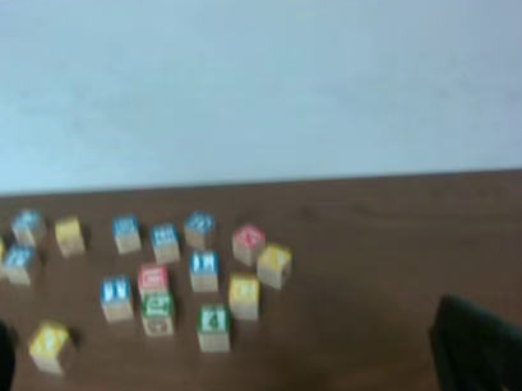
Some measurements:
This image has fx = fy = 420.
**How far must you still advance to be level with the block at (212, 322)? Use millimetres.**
249

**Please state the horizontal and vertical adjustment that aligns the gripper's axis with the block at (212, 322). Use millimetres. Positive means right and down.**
1, 217

